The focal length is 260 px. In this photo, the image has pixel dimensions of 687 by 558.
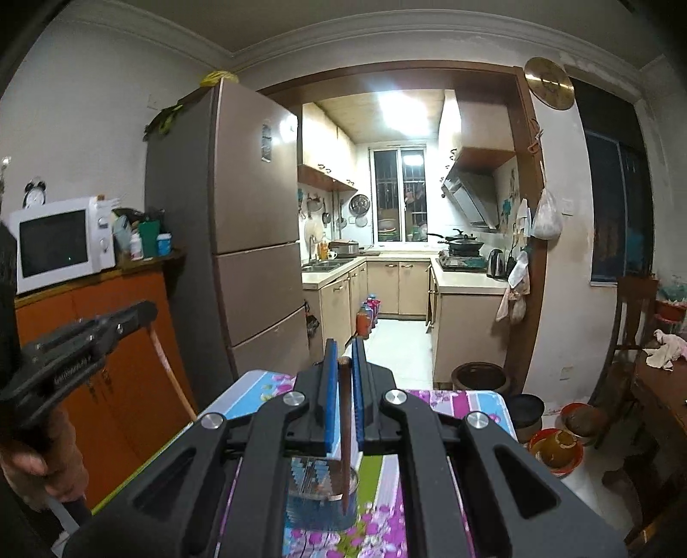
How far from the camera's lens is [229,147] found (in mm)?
816

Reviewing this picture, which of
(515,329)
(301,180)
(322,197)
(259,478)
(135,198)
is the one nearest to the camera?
(259,478)

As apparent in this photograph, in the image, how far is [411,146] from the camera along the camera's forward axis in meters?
3.17

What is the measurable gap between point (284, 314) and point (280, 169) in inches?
27.22

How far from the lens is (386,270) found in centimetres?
314.4

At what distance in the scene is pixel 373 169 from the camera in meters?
3.42

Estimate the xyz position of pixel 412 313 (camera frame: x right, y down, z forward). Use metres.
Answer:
(0.830, 0.361, 3.168)

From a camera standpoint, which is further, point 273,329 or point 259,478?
point 273,329

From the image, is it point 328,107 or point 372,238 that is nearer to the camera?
point 328,107

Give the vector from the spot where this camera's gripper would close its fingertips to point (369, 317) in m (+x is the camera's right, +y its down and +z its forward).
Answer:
(0.262, 0.324, 2.687)

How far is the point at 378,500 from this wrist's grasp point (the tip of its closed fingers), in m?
0.41

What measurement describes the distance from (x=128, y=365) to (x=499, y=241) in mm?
2425

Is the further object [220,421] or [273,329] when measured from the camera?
[273,329]

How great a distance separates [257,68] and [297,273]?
4.775 ft

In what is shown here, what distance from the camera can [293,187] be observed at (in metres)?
1.26

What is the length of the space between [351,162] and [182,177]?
2589 mm

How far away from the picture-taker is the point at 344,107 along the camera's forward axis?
6.959ft

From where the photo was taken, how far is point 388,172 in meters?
3.40

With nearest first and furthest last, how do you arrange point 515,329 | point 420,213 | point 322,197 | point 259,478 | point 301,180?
point 259,478
point 515,329
point 301,180
point 322,197
point 420,213

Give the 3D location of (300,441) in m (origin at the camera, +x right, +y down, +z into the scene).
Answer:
(-0.012, 0.043, 0.062)

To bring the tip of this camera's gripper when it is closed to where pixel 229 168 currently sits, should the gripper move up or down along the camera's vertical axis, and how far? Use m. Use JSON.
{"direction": "up", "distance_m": 0.461}

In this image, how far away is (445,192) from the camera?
3.12m

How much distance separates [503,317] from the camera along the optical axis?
1354 mm

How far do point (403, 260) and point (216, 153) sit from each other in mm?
2583

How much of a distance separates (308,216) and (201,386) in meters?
2.21

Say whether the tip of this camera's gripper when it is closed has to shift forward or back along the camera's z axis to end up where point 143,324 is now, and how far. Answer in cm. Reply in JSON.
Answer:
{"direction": "forward", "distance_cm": 2.0}

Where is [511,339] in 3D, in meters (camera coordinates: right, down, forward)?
(1.096, 0.367, 1.469)
